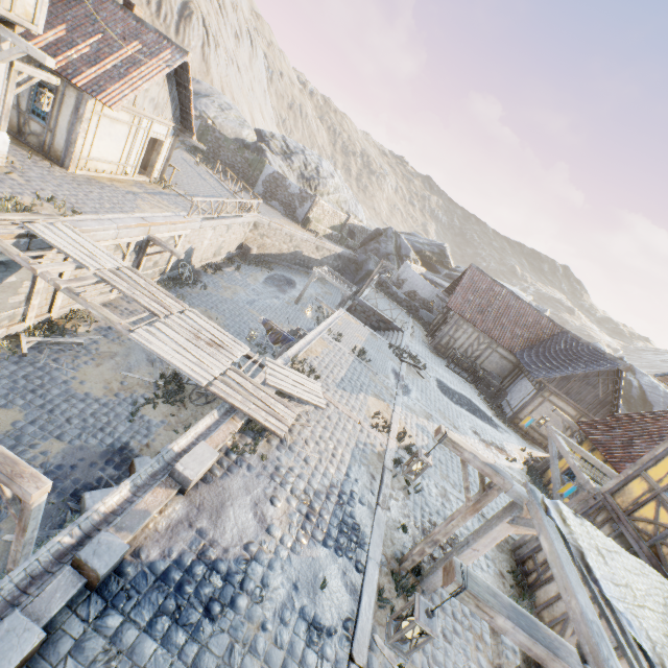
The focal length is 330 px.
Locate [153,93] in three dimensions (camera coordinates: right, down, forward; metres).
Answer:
(-7.69, -10.27, 14.26)

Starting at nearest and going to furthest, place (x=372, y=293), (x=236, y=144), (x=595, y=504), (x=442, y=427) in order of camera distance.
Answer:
1. (x=442, y=427)
2. (x=595, y=504)
3. (x=372, y=293)
4. (x=236, y=144)

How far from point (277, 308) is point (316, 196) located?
613 inches

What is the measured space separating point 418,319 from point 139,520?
2593cm

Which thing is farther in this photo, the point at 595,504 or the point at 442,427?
the point at 595,504

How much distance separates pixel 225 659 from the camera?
13.7ft

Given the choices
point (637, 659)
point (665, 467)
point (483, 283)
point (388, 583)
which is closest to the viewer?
point (637, 659)

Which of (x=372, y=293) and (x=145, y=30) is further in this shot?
(x=372, y=293)

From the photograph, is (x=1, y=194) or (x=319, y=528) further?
(x=1, y=194)

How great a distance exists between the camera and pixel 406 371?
1653 cm

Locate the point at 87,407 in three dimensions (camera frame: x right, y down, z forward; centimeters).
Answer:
(-690, 206, 934)

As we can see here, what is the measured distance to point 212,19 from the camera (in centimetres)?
5525

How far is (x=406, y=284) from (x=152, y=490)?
26.5 metres

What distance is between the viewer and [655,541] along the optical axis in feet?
21.5

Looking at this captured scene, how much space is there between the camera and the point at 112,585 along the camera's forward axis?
413cm

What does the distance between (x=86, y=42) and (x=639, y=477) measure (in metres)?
21.8

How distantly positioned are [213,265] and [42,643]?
20588mm

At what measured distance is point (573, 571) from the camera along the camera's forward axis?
4.45 m

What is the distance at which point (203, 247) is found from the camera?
63.8ft

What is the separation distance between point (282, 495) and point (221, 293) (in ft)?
49.2

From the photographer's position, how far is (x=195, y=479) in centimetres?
548

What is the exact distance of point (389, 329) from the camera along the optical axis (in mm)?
23094

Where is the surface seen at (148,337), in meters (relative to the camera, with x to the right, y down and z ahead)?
(-4.23, 0.08, 7.62)
